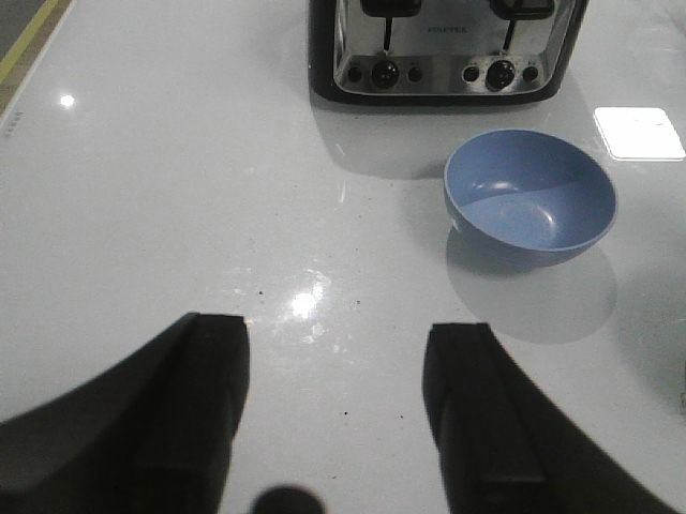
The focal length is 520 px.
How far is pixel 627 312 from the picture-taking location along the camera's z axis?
1.361 ft

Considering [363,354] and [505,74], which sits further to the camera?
[505,74]

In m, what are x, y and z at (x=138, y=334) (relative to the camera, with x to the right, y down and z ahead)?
(-0.154, 0.076, 0.398)

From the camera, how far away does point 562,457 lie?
7.5 cm

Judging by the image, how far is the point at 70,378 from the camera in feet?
1.234

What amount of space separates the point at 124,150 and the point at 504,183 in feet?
1.207

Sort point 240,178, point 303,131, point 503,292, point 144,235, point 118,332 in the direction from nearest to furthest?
point 118,332 < point 503,292 < point 144,235 < point 240,178 < point 303,131

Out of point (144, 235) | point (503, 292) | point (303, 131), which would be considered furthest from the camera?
point (303, 131)

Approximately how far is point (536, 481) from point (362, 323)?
0.337m

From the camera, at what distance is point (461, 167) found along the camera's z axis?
1.507ft

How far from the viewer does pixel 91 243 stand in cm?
45.1

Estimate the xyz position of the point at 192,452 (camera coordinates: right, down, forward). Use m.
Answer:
(-0.022, 0.033, 0.079)

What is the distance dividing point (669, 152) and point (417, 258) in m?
0.294

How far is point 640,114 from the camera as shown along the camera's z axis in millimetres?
568

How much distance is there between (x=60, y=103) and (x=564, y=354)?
549 mm

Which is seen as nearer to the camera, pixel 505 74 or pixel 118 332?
pixel 118 332

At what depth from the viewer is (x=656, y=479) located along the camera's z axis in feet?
1.111

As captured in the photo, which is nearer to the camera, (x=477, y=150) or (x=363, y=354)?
(x=363, y=354)

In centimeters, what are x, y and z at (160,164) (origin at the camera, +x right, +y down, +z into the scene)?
(-17.8, -6.7, 51.2)

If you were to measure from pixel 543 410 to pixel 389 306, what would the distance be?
332 mm

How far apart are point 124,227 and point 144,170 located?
71mm

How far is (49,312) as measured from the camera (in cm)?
40.9

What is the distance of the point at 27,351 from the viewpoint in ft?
1.275
